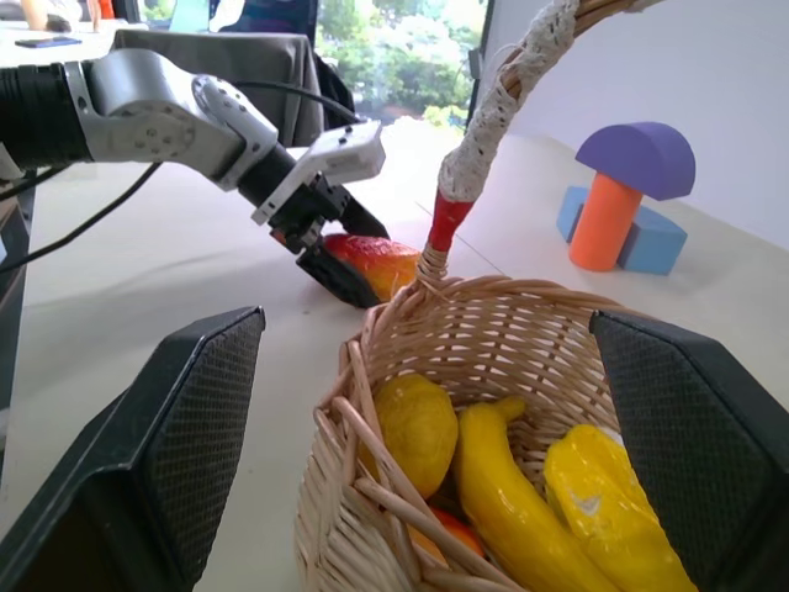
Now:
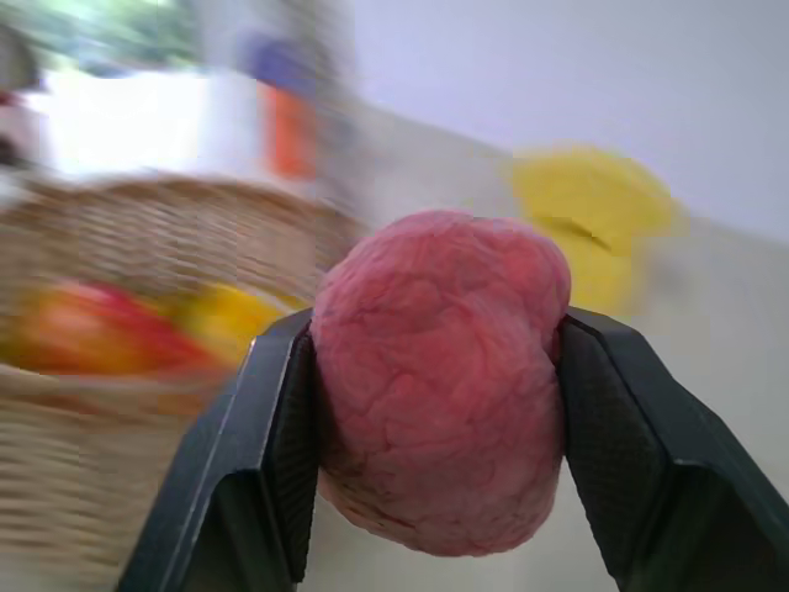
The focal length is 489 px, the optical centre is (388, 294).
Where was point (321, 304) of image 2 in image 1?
moved
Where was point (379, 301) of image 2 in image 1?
moved
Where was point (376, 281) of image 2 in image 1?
moved
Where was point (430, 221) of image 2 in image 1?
moved
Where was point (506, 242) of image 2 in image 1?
moved
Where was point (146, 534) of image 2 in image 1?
on the gripper
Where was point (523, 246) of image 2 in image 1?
moved
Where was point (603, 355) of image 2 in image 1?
on the gripper
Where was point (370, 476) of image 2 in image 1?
moved
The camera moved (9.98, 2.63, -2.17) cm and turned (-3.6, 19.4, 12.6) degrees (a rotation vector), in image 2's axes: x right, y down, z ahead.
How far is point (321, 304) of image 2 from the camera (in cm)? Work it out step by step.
Same point in image 1: it moved, so can't triangulate
Depth by eye ≈ 8.3 cm
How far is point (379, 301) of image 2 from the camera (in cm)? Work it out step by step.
Same point in image 1: it moved, so can't triangulate
Depth by eye ≈ 7.5 cm
